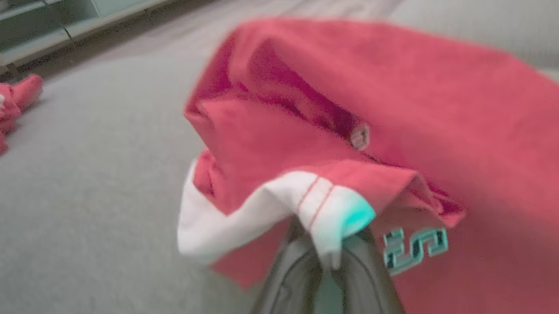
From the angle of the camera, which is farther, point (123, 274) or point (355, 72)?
point (123, 274)

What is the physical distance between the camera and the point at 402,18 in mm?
535

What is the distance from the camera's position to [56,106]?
1.376 feet

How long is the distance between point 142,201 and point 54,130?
7.63 inches

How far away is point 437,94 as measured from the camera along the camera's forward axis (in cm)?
14.3

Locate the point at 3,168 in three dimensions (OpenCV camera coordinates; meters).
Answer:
(-0.240, 0.011, 0.317)

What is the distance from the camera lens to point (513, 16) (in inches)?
17.26

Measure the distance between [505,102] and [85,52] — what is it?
93.54 inches

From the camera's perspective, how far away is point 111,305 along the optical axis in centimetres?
17.4

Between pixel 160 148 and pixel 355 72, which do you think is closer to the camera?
pixel 355 72

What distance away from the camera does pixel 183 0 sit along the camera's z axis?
280.7 cm

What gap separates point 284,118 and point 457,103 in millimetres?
78

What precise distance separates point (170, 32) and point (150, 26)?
11.70 inches

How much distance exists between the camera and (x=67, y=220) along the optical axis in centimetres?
23.4

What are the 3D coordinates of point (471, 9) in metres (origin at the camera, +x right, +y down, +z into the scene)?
(0.294, -0.230, 0.480)

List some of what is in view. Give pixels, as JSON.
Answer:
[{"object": "pinched white hem", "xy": [324, 212]}, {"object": "garment", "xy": [499, 151]}]

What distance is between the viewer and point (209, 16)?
2.306 m

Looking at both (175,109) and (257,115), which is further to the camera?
(175,109)
